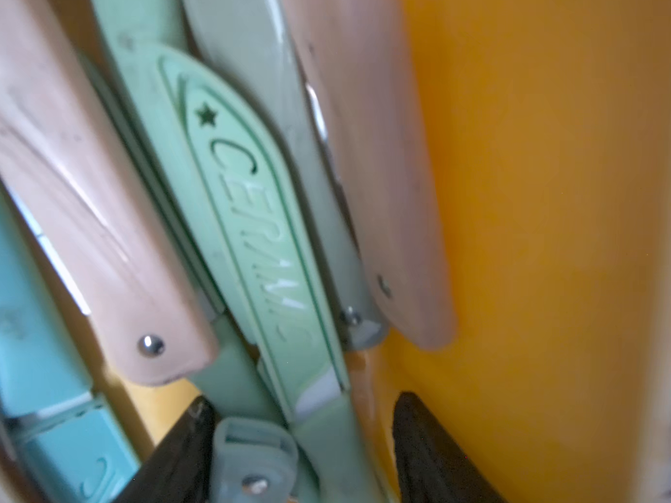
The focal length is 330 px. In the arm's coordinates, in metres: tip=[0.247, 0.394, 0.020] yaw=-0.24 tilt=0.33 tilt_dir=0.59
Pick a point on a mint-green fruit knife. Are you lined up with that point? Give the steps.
Mint-green fruit knife: at (258, 220)
Where the gripper would land: (299, 414)
Error right in the image: about -0.013 m
Error up in the image: about 0.057 m
Image right, in the arm's axes = (cos(yaw), sin(yaw)) = (cos(-0.24), sin(-0.24)) = (0.971, -0.238)
Image up, in the arm's axes = (-sin(yaw), cos(yaw)) = (0.238, 0.971)
Move = error right * image right + error up * image up = -0.013 * (0.971, -0.238) + 0.057 * (0.238, 0.971) = (0.001, 0.058) m
Target = tip + move = (0.247, 0.394) + (0.001, 0.058) = (0.248, 0.452) m
Length of the move = sqrt(0.001^2 + 0.058^2) = 0.058 m
Lined up (within 0.02 m)? 0.058 >= 0.02, so no
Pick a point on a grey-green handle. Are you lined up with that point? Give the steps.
Grey-green handle: at (254, 468)
Where the gripper would land: (299, 414)
Error right in the image: about -0.015 m
Error up in the image: about -0.001 m
Image right, in the arm's axes = (cos(yaw), sin(yaw)) = (cos(-0.24), sin(-0.24)) = (0.971, -0.238)
Image up, in the arm's axes = (-sin(yaw), cos(yaw)) = (0.238, 0.971)
Move = error right * image right + error up * image up = -0.015 * (0.971, -0.238) + (-0.001) * (0.238, 0.971) = (-0.015, 0.003) m
Target = tip + move = (0.247, 0.394) + (-0.015, 0.003) = (0.232, 0.397) m
Length of the move = sqrt((-0.015)^2 + 0.003^2) = 0.015 m
Lined up (within 0.02 m)? 0.015 < 0.02, so yes
